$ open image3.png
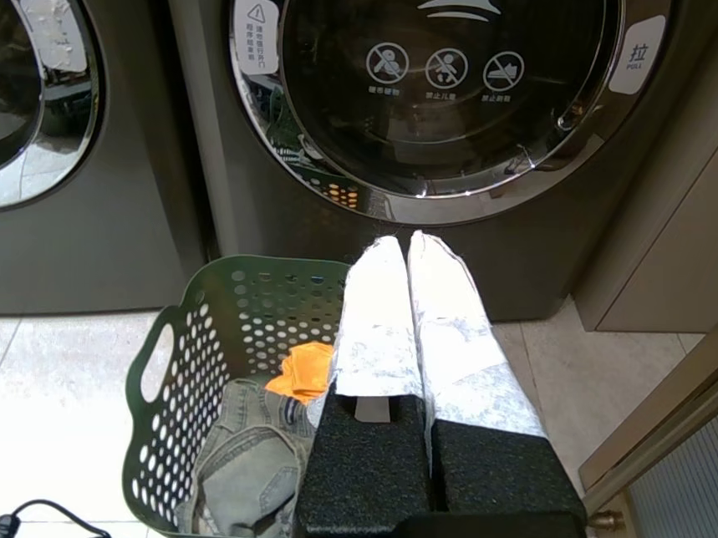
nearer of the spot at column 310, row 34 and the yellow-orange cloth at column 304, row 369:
the spot at column 310, row 34
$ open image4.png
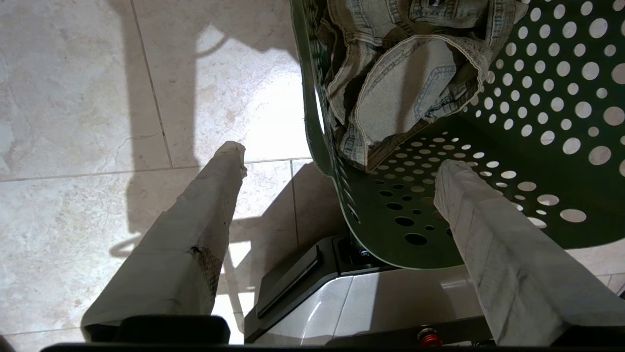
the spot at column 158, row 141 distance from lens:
52.9 centimetres
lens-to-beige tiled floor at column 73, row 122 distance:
50.9 centimetres
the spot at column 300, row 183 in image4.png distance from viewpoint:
57.7 centimetres
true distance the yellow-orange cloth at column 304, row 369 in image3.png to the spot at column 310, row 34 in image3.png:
49.2 centimetres
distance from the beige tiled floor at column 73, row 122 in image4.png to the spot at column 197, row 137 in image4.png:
19.5 centimetres
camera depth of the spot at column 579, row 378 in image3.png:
103.7 centimetres
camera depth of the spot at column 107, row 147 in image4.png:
52.8 centimetres
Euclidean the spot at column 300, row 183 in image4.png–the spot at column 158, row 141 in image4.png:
25.0 centimetres
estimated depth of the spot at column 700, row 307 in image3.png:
104.6 centimetres
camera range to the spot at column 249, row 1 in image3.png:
61.2 centimetres
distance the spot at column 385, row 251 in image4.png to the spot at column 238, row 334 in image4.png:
57.3 centimetres
